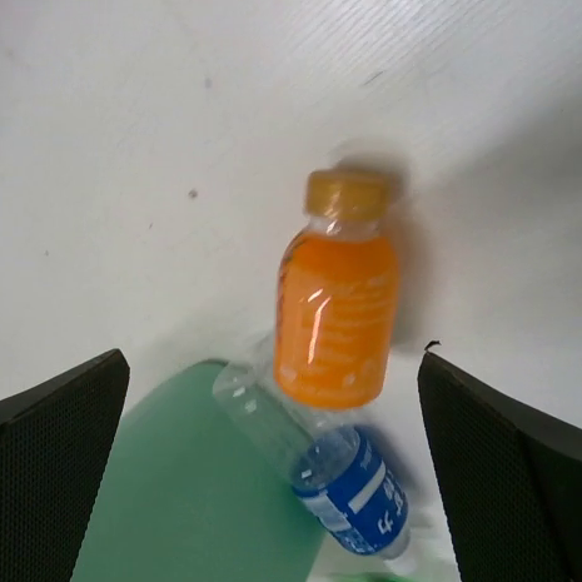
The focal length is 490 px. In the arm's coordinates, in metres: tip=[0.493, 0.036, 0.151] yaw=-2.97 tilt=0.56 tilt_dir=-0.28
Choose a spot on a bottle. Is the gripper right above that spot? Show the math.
Bottle: pixel (338, 270)
Where the gripper would land: (417, 193)
Offset right in the picture ≈ -0.014 m
Offset up in the picture ≈ -0.019 m
Picture right, in the arm's axes = (cos(yaw), sin(yaw)) = (cos(-2.97), sin(-2.97)) = (-0.985, -0.171)
Picture up, in the arm's axes = (-sin(yaw), cos(yaw)) = (0.171, -0.985)
Move = offset right · picture right + offset up · picture up = -0.014 · (-0.985, -0.171) + (-0.019) · (0.171, -0.985) = (0.011, 0.021) m
Goal = tip + move = (0.493, 0.036) + (0.011, 0.021) = (0.504, 0.057) m
Distance to move = √(0.011² + 0.021²) = 0.024 m
Lined up (within 0.02 m)? 0.024 ≥ 0.02, so no
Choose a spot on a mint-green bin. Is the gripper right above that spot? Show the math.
Mint-green bin: pixel (194, 518)
Where the gripper would land: (417, 193)
Offset right in the picture ≈ -0.072 m
Offset up in the picture ≈ -0.188 m
Picture right, in the arm's axes = (cos(yaw), sin(yaw)) = (cos(-2.97), sin(-2.97)) = (-0.985, -0.171)
Picture up, in the arm's axes = (-sin(yaw), cos(yaw)) = (0.171, -0.985)
Move = offset right · picture right + offset up · picture up = -0.072 · (-0.985, -0.171) + (-0.188) · (0.171, -0.985) = (0.039, 0.197) m
Goal = tip + move = (0.493, 0.036) + (0.039, 0.197) = (0.532, 0.233) m
Distance to move = √(0.039² + 0.197²) = 0.201 m
Lined up (within 0.02 m)? 0.201 ≥ 0.02, so no
